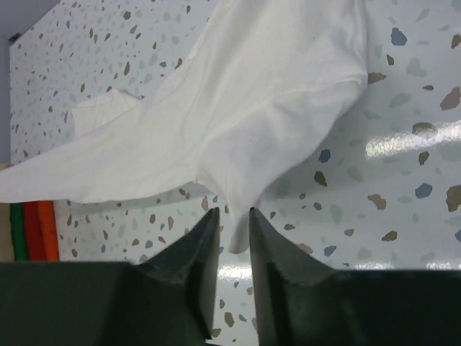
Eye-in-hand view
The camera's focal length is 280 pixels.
(1) Relative to the gripper, how far over to the left or right is the white cloth at (274,68)? Use a full sentence.
Solution: Measured left/right from the fingertips, the white cloth at (274,68) sits 4.4 cm to the right.
(2) How much does the wrist need to advance for the fingertips to be even with the white cloth at (274,68)? Use a full sentence.
Solution: Along the tool axis, the white cloth at (274,68) sits beyond the tool tip by 21.6 cm.
